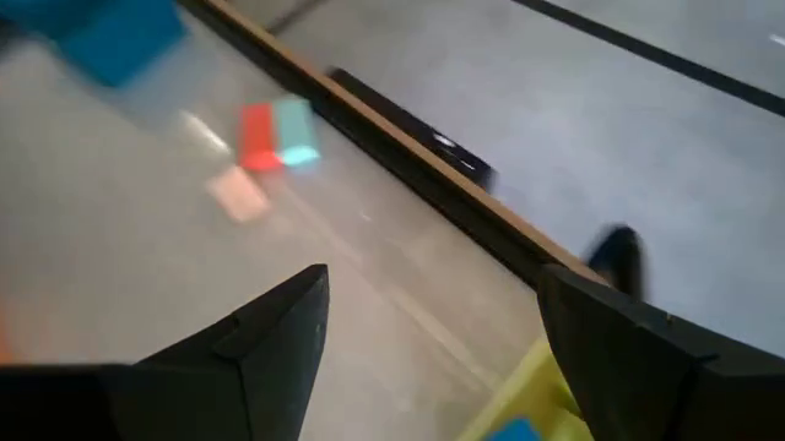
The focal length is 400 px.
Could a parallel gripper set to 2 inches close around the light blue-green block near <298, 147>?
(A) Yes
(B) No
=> A
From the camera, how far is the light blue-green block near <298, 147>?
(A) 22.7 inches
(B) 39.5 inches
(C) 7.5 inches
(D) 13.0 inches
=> D
